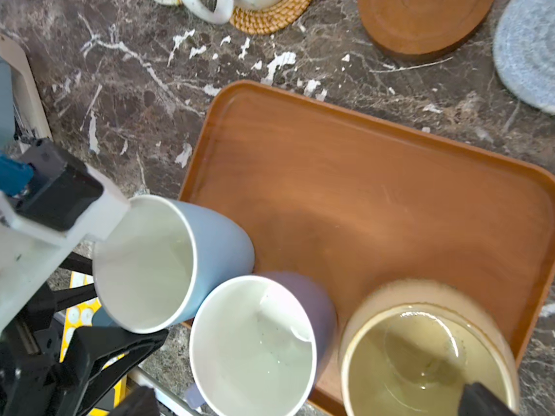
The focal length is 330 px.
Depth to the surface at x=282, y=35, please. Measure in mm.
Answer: 319 mm
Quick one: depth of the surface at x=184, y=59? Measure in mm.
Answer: 361 mm
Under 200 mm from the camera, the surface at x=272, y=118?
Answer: no
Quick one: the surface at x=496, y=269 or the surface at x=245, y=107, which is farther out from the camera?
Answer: the surface at x=245, y=107
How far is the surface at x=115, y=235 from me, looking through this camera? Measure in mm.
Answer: 235 mm
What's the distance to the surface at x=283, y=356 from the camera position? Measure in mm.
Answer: 272 mm
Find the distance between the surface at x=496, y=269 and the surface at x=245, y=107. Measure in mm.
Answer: 251 mm
